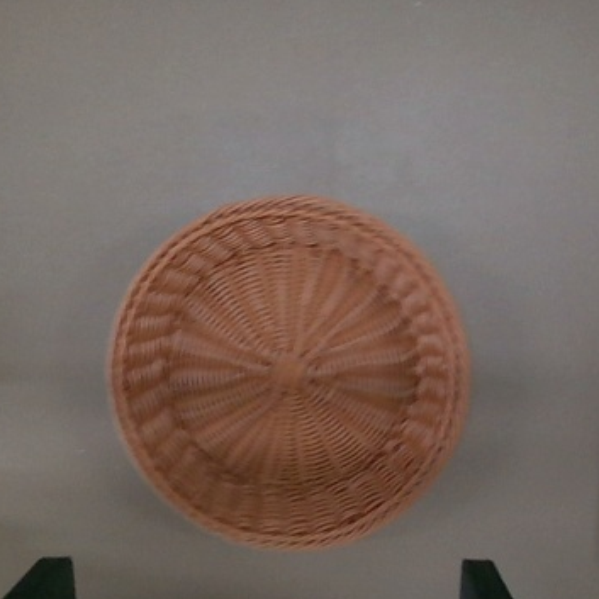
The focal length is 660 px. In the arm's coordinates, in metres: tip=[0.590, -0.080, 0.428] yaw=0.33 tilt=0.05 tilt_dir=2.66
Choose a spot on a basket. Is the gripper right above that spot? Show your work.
Basket: at (287, 372)
Going straight down, the gripper lands at: (322, 357)
Error right in the image ≈ -0.031 m
Error up in the image ≈ -0.013 m
Image right, in the arm's axes = (cos(yaw), sin(yaw)) = (cos(0.33), sin(0.33)) = (0.946, 0.324)
Image up, in the arm's axes = (-sin(yaw), cos(yaw)) = (-0.324, 0.946)
Move = error right × image right + error up × image up = -0.031 × (0.946, 0.324) + (-0.013) × (-0.324, 0.946) = (-0.025, -0.022) m
Goal = tip + move = (0.590, -0.080) + (-0.025, -0.022) = (0.565, -0.102) m
Length of the move = √((-0.025)² + (-0.022)²) = 0.033 m
Lined up (within 0.02 m)? 0.033 ≥ 0.02, so no
